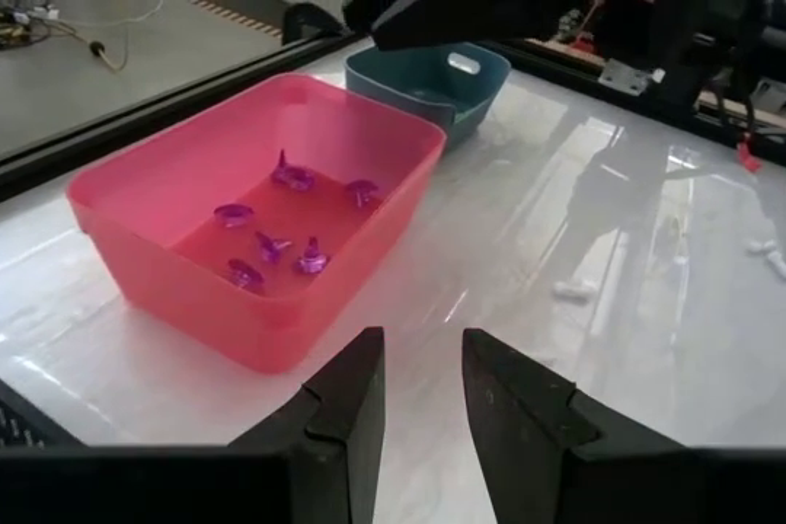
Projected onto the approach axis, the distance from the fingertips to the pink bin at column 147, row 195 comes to 153 millimetres.
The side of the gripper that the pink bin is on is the left.
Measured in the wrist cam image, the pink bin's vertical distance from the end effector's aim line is 5 millimetres up.
